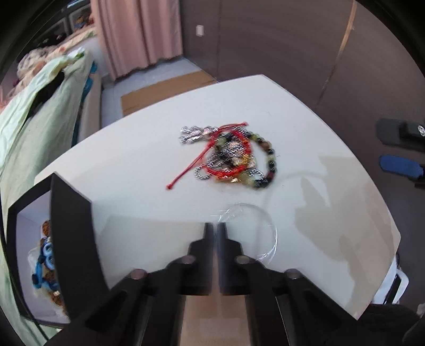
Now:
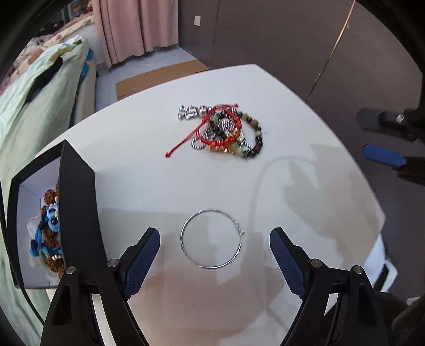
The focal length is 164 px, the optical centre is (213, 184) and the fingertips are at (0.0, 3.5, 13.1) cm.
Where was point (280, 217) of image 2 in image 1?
[292, 247]
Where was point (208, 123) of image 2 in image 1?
[214, 148]
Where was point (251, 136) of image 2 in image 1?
[263, 160]
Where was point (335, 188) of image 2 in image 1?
[348, 204]
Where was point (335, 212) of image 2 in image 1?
[349, 231]
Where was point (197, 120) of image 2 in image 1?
[202, 143]
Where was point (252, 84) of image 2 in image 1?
[261, 94]
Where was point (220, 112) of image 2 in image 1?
[227, 134]
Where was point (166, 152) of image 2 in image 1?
[167, 183]
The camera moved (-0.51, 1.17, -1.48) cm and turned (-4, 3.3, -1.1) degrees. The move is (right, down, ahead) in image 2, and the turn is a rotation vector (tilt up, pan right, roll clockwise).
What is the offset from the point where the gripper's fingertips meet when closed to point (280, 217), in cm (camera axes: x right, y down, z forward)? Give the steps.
Same point in image 1: (292, 247)
Lens distortion: too large to triangulate
Depth by eye ≈ 14.4 cm
Right of the camera ≈ 6.4 cm
Down from the camera ≈ 3.1 cm
From the fingertips = (right, down, depth) - fingertips = (6.4, 3.1, 14.4) - (0.0, 3.5, 13.1) = (6.4, -0.4, 1.3) cm
Would the fingertips close on that exact spot? no
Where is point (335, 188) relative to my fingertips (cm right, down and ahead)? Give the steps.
Same point in image 1: (348, 204)
Lens distortion: too large to triangulate
Depth by eye ≈ 15.9 cm
Right of the camera ≈ 14.9 cm
Down from the camera ≈ 0.4 cm
From the fingertips = (right, down, depth) - fingertips = (14.9, 0.4, 15.9) - (0.0, 3.5, 13.1) = (14.9, -3.1, 2.8) cm
Would the fingertips close on that exact spot? no
